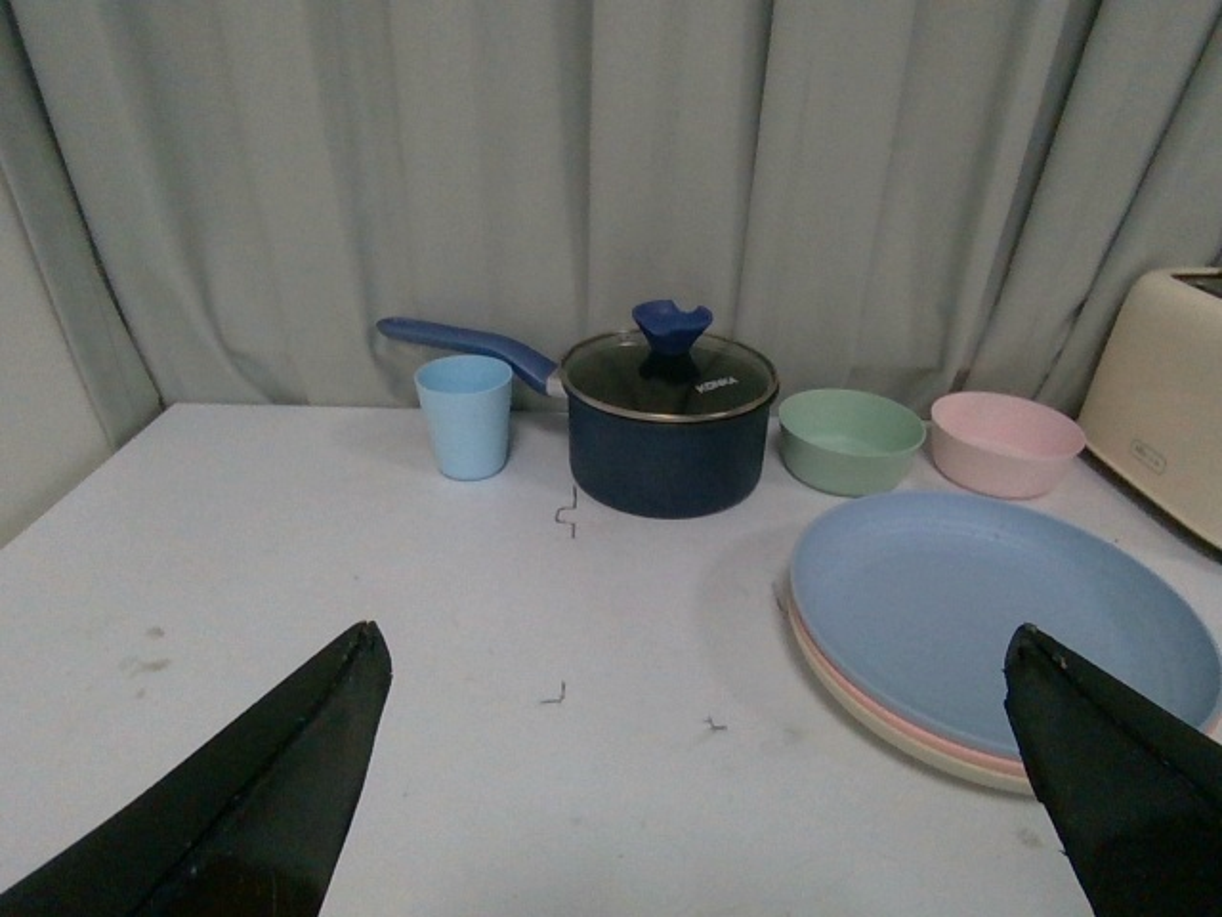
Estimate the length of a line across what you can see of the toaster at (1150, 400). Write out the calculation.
Actual span ~ 18.3 cm
Endpoints: (1150, 272), (1150, 499)
Span in pixels = 499 - 272 = 227 px
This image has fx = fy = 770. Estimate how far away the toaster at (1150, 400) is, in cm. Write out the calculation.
Distance from the camera = focal length * actual span / span in pixels = 770 * 18.3 / 227 = 62.1 cm
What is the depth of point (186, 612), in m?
0.484
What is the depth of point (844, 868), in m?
0.342
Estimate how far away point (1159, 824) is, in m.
0.075
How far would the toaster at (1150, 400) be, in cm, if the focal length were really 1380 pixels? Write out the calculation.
Distance from the camera = focal length * actual span / span in pixels = 1380 * 18.3 / 227 = 111.3 cm
